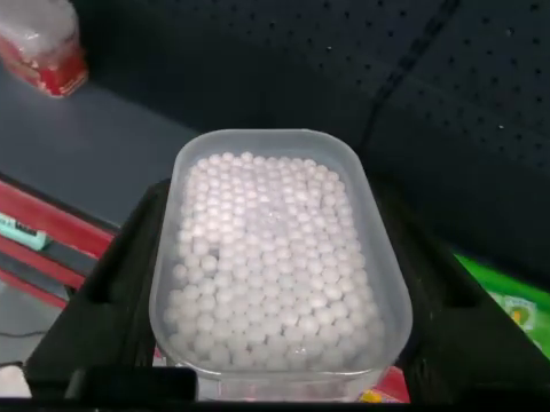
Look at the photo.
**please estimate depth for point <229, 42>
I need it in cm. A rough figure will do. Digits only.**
47

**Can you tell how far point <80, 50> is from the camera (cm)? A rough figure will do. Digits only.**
36

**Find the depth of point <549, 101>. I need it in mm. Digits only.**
441

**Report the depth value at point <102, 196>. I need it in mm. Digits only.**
340

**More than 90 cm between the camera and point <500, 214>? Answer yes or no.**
no

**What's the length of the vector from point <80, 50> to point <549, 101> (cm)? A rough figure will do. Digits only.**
51

